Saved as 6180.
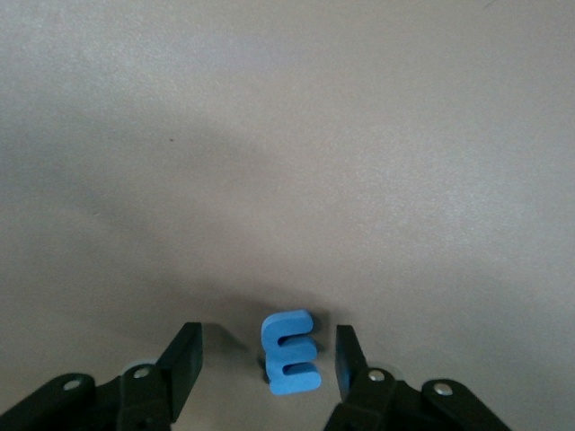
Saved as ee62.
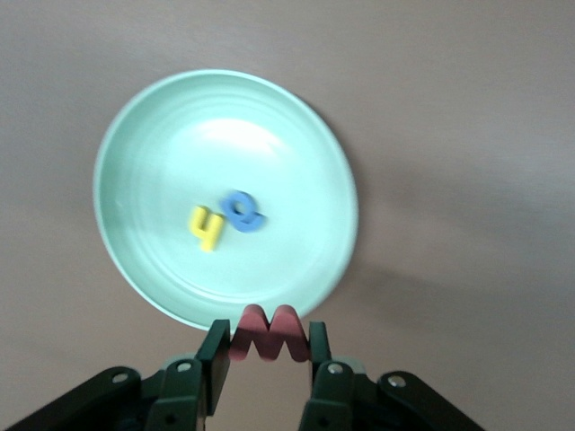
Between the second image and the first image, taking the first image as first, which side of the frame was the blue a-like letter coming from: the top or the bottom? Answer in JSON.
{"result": "the bottom"}

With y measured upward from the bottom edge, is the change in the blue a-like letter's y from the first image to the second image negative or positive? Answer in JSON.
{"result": "positive"}

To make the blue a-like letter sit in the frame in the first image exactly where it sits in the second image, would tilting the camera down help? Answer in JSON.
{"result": "yes"}

